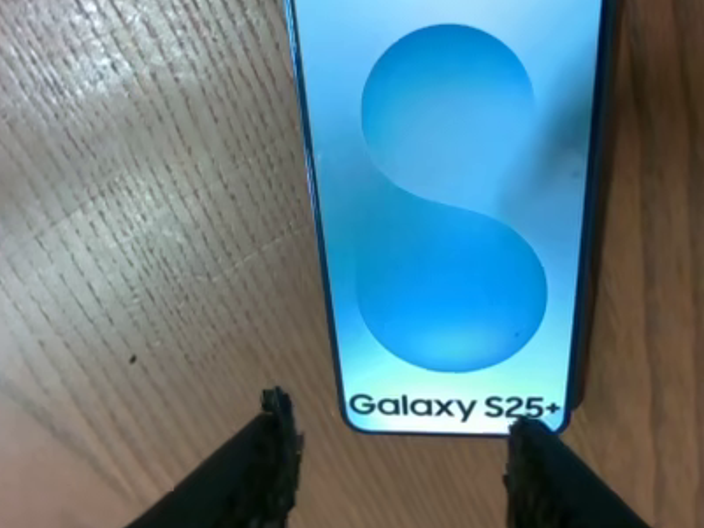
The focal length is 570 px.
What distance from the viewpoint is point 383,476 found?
0.218 meters

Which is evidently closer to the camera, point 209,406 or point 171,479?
point 209,406

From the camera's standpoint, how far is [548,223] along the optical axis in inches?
5.95

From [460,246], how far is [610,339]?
6.1 cm

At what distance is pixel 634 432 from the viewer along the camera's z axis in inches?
7.47

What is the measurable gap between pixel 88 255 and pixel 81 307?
22 millimetres

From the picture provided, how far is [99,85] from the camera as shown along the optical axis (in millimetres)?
161

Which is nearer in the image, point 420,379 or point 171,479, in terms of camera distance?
point 420,379

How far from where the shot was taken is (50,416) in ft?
0.743

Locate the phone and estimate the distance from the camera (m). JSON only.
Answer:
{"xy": [450, 193], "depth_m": 0.152}

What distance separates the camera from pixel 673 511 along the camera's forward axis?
0.672 ft

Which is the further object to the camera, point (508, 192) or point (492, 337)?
point (492, 337)

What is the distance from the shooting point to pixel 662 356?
17.4 centimetres

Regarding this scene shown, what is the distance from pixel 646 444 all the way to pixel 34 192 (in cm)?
21.7

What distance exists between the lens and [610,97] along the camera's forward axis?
0.461 ft

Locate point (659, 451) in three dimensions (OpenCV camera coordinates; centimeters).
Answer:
(10.8, 6.6, 19.2)

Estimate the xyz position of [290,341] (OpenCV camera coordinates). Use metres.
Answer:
(-0.020, 0.025, 0.193)

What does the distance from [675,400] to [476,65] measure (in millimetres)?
130
